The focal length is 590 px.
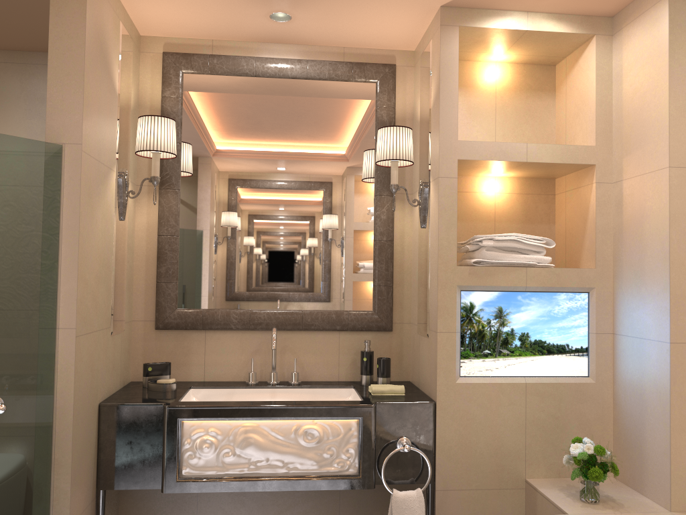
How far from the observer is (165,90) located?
2.81 metres

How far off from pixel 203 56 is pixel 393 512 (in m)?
2.19

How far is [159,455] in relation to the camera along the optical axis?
2.30 meters

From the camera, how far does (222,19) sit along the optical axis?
266 cm

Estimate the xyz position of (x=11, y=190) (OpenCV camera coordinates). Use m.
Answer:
(-2.54, -0.52, 4.55)

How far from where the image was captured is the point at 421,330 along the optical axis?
106 inches

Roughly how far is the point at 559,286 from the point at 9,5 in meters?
2.63

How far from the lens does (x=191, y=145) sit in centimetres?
283

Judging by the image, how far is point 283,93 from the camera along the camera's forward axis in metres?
2.88

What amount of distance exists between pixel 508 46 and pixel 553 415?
64.4 inches

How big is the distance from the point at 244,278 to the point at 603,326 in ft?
5.29

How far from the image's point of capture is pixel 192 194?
111 inches

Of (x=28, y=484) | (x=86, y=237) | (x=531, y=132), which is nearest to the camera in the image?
(x=86, y=237)

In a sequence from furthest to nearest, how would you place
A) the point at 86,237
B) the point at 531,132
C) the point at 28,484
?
the point at 28,484 > the point at 531,132 > the point at 86,237

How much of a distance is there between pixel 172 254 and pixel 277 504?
1.24m

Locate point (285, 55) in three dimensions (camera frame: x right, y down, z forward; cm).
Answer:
(-28, -99, 291)

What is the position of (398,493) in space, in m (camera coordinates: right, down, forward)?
(0.22, 0.92, 2.32)

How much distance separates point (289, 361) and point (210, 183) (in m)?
0.93

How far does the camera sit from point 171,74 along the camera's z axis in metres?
2.81

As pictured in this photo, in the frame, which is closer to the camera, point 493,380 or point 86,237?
point 86,237

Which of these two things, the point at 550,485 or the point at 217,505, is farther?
the point at 217,505

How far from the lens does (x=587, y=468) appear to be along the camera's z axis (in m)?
2.19

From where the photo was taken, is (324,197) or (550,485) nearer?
(550,485)
